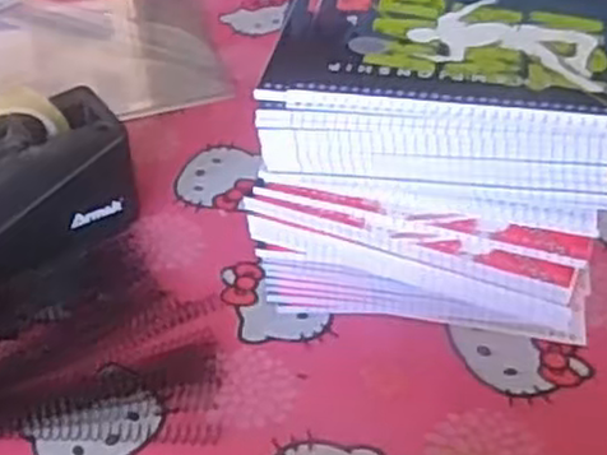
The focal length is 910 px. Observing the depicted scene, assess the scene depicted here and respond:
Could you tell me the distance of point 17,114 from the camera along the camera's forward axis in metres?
0.638

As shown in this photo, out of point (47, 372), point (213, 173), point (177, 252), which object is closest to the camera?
point (47, 372)

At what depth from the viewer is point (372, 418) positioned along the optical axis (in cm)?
57.7

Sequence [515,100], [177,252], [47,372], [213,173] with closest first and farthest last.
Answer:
[515,100], [47,372], [177,252], [213,173]

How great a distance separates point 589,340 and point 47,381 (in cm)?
35.1

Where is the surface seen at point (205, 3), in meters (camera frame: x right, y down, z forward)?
(-0.104, -0.241, 0.956)

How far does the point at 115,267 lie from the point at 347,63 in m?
0.235

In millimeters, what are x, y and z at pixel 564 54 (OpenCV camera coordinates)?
(153, -104, 557)

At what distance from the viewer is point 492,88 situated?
53.0 centimetres

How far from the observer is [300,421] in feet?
1.880

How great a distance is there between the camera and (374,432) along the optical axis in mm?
571

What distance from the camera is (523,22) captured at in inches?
22.91

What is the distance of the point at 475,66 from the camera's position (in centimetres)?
54.3

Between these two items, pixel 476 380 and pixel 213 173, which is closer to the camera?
pixel 476 380

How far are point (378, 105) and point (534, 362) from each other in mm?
201

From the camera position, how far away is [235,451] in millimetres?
556

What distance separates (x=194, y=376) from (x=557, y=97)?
0.918 ft

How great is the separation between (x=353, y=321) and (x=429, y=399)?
0.075 m

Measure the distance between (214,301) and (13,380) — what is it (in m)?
0.147

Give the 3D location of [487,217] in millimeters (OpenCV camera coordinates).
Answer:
(106, -7, 549)

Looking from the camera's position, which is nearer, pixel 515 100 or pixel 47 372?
pixel 515 100

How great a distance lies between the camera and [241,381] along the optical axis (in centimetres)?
59.2

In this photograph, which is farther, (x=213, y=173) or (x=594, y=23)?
(x=213, y=173)
